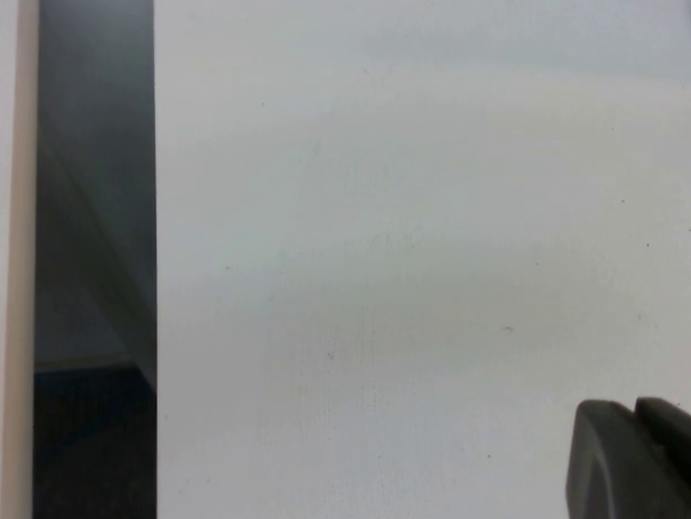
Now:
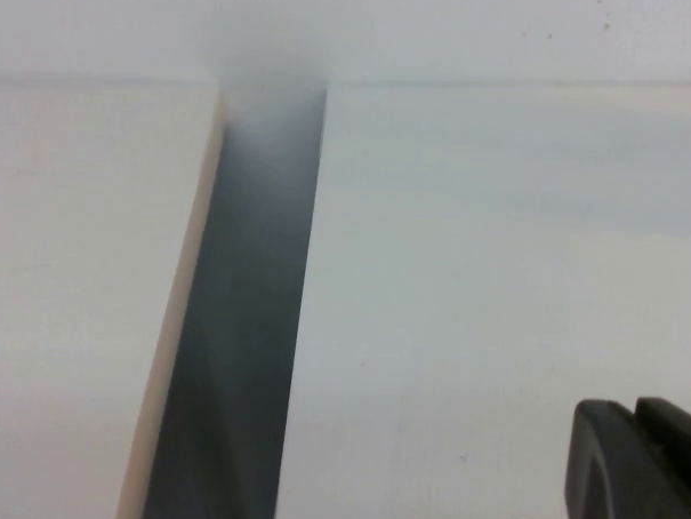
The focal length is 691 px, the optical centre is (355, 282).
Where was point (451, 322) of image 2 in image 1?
[317, 204]
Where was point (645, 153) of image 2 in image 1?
out of view
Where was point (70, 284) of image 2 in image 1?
out of view
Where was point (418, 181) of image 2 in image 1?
[274, 28]
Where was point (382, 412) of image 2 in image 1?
[254, 311]
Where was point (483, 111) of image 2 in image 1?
out of view
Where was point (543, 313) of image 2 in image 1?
[406, 183]
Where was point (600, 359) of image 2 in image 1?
[459, 228]
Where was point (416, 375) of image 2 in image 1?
[285, 268]
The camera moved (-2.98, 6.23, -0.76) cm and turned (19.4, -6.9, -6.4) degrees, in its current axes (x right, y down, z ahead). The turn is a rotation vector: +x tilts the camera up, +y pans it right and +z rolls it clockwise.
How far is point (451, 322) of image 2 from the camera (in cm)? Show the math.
In image 1: (317, 204)
Lens distortion: small
With the camera's turn undone = (317, 204) rotated by (-19.4, 6.9, 6.4) degrees = (397, 442)
Shift in y = 442 − 322 = 120 px
Pixels from centre = 442 − 282 = 160 px
Depth = (focal length × move down − pixels from centre × move ahead) ÷ shift = (691 × 6.23 − 160 × (-0.76)) ÷ 120 = (4304.93 − (-121.6)) ÷ 120 = 4426.53 ÷ 120 = 36.9 cm
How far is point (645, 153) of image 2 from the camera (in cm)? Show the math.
In image 1: out of view, so can't triangulate
Estimated depth ≈ 50.0 cm
